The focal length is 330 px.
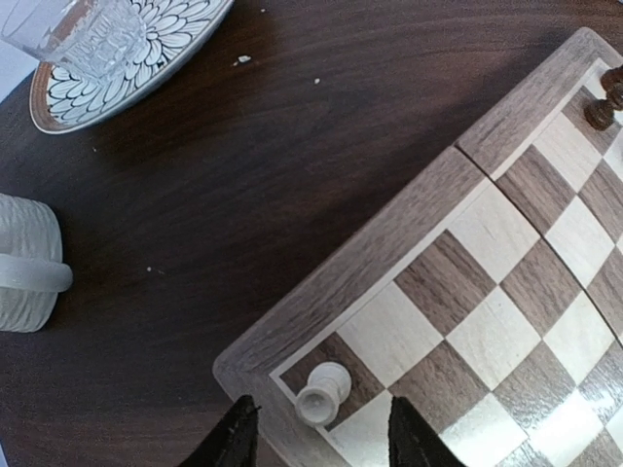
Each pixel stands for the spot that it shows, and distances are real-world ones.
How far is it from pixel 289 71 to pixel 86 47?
146 millimetres

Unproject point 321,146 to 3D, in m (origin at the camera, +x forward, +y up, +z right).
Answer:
(0.164, 0.050, 0.001)

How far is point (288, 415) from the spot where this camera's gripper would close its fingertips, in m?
0.036

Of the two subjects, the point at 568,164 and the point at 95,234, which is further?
the point at 95,234

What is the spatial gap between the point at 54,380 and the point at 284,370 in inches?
7.67

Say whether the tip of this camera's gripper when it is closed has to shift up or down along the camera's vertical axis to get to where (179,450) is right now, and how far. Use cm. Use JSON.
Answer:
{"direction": "down", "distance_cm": 6.6}

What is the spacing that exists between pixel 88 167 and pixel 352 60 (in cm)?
19.8

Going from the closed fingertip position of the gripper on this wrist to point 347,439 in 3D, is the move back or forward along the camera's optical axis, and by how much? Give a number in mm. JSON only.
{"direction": "forward", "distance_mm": 22}

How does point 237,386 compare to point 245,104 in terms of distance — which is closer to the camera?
point 237,386

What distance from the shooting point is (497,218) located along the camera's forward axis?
0.390ft

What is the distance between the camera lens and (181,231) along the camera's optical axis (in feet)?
0.559

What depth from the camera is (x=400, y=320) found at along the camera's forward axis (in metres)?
0.120

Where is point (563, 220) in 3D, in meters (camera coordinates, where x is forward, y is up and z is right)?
(0.114, 0.010, 0.103)

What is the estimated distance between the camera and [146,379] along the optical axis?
0.160m

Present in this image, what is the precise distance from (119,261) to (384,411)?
16.9 centimetres

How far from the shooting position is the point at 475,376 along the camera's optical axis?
0.111m

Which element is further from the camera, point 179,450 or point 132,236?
point 132,236

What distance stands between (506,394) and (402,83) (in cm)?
16.2

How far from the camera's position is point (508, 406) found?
10.6cm

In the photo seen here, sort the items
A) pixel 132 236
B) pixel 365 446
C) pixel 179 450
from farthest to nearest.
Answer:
pixel 132 236, pixel 179 450, pixel 365 446

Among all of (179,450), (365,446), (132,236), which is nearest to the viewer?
(365,446)

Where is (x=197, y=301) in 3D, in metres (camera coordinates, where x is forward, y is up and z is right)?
(0.162, -0.030, -0.065)

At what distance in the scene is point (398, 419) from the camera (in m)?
0.079

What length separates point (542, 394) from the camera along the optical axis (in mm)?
104

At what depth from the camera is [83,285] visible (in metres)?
0.178

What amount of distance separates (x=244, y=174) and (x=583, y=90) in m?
0.189

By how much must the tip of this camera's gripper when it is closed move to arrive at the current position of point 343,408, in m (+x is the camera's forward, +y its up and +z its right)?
(0.025, -0.012, 0.008)
